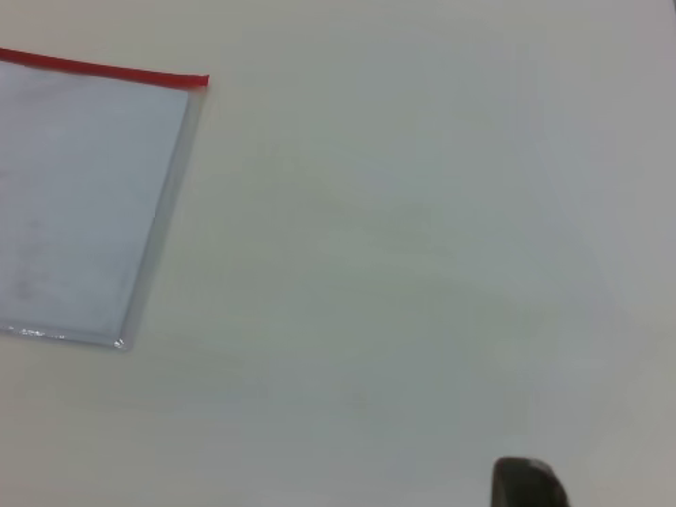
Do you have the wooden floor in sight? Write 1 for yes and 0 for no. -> 0
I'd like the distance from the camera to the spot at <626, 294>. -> 55.9 cm
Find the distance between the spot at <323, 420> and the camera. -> 48.9 cm
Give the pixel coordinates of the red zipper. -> <59, 64>
